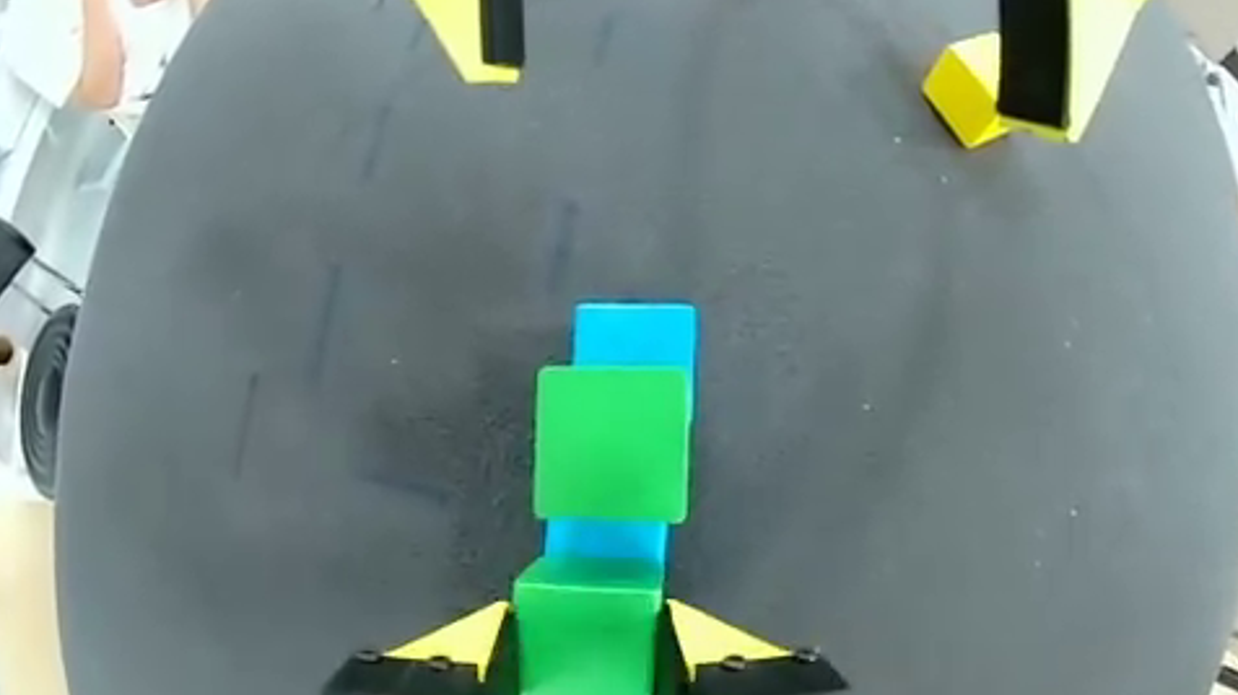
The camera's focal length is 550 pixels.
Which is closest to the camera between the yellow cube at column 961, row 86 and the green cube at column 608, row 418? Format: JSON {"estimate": "green cube"}
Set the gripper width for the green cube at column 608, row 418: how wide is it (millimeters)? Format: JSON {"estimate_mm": 30}
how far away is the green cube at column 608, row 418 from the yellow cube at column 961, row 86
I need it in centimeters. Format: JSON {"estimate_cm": 17.4}
